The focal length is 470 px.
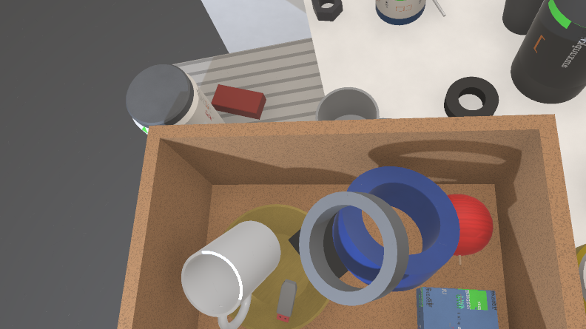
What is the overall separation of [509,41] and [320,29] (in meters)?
0.25

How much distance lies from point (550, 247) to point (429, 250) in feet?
0.32

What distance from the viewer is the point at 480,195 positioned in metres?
0.57

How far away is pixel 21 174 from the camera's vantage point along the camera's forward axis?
1.72 metres

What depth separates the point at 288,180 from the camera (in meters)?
0.59

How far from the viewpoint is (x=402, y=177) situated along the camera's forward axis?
18.86 inches

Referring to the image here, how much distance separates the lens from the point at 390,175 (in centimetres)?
47.8

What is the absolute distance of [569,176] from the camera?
1.847ft

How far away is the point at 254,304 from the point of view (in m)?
0.56

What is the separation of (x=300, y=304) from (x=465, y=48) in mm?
397

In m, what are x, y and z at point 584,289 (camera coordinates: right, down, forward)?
(0.235, 0.101, 0.390)

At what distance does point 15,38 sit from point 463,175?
201.8cm

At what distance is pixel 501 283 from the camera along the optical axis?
53.5 centimetres

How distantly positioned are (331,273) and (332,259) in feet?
0.28

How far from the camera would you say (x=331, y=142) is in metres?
0.47

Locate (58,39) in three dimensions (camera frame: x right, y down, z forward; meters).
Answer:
(-0.958, -0.512, 1.899)

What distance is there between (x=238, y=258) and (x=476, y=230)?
244mm

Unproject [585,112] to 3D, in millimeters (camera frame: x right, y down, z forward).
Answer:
(355, -64, 584)
